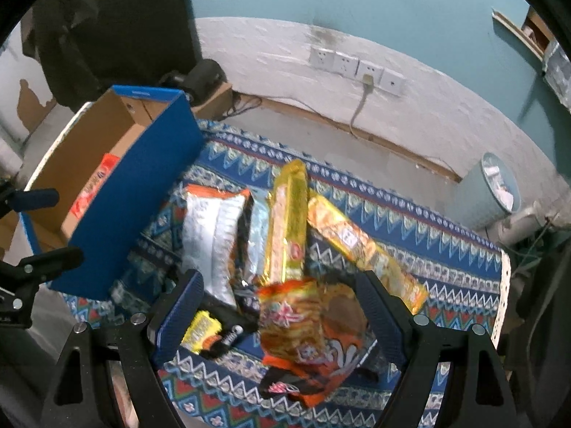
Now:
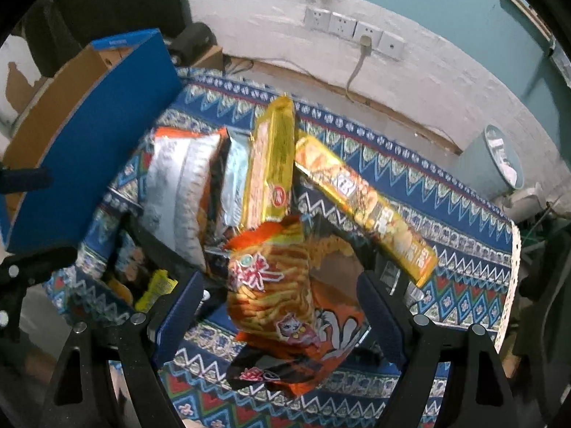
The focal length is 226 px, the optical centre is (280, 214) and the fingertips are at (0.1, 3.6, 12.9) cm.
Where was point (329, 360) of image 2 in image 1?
[335, 376]
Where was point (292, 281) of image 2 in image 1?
[309, 320]
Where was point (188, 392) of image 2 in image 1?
[219, 406]
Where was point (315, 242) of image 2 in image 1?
[325, 289]
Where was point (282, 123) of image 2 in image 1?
[296, 187]
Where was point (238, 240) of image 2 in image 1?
[266, 289]
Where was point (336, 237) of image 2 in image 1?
[341, 284]
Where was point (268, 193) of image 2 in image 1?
[287, 249]
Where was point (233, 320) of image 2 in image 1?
[263, 348]
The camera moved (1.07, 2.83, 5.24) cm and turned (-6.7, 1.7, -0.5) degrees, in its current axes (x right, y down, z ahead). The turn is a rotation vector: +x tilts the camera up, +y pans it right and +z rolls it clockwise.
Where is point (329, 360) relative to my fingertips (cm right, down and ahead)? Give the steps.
Match in image 1: (335, 376)
Lens distortion: too large to triangulate
Estimated depth ≈ 14.0 cm
Right of the camera ≈ 3.6 cm
Down from the camera ≈ 10.9 cm
From the fingertips = (right, down, depth) − fingertips = (3.6, 10.9, 14.0) − (0.1, 3.6, 12.9) = (3.5, 7.3, 1.1) cm
If I closed now, would that point be between the fingertips? no
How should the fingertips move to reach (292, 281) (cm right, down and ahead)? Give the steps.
Match in image 1: (309, 320)
Lens distortion: small
Corrected for the turn = (309, 320) rotated by (6.7, -1.7, 0.5) degrees = (300, 289)
Shift in x = 300 − 292 = 8 px, too small to triangulate
Estimated depth ≈ 12.8 cm
Right of the camera = (x − centre x) × depth ÷ focal length = (292 − 280) × 12.8 ÷ 226 = 0.7 cm
Down from the camera = (y − centre y) × depth ÷ focal length = (281 − 214) × 12.8 ÷ 226 = 3.8 cm
From the fingertips = (right, down, depth) − fingertips = (0.7, 3.8, 12.8) − (0.1, 3.6, 12.9) = (0.6, 0.2, -0.1) cm
If I closed now, would that point be between the fingertips? yes
